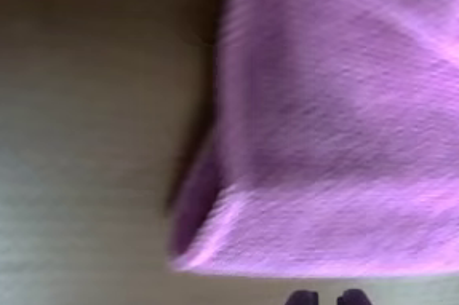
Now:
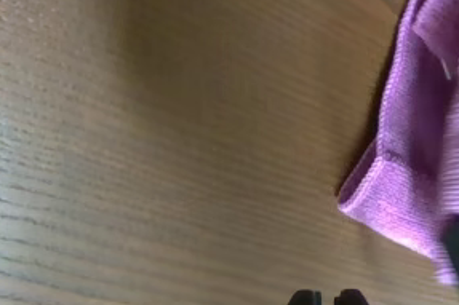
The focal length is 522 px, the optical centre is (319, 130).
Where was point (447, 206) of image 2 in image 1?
moved
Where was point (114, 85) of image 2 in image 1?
out of view
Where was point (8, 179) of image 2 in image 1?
out of view
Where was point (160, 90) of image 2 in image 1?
out of view
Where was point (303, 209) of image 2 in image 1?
[83, 273]
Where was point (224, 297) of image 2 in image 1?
out of view
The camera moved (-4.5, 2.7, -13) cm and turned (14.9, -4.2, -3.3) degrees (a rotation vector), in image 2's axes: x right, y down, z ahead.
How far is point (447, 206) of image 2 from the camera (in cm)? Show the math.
Match in image 1: it moved, so can't triangulate
Depth ≈ 20.6 cm
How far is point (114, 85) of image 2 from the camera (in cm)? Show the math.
Match in image 1: out of view, so can't triangulate
Depth ≈ 19.8 cm
